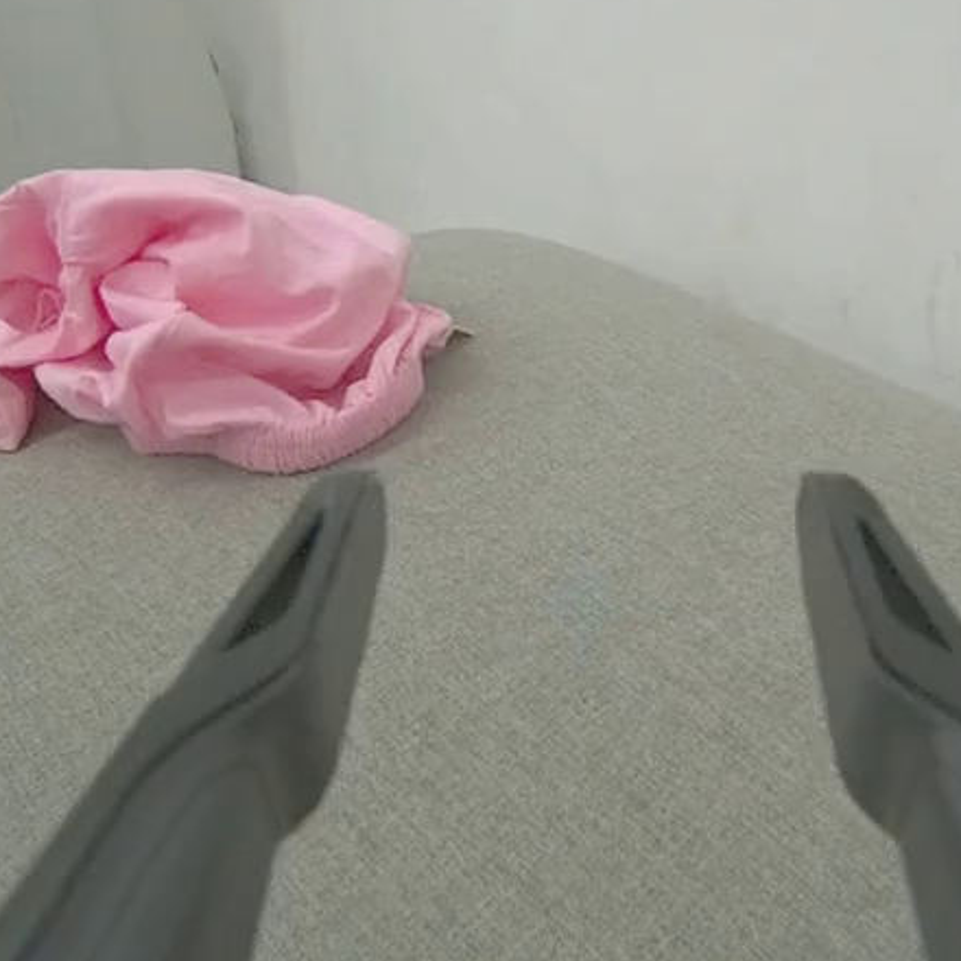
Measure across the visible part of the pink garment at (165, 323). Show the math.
Actual size ≈ 10.1 cm
Endpoints: (155, 450), (178, 171)
Apparent size = sqrt((178 - 155)^2 + (450 - 171)^2) = 280 px
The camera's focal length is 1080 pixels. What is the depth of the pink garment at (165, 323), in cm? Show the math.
Depth = focal length * actual size / apparent size = 1080 * 10.1 / 280 = 39.0 cm
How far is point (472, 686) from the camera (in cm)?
29.5
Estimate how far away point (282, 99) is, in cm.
106.7
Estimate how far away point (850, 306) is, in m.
0.652
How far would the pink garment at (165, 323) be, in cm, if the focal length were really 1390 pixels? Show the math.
Depth = focal length * actual size / apparent size = 1390 * 10.1 / 280 = 50.1 cm
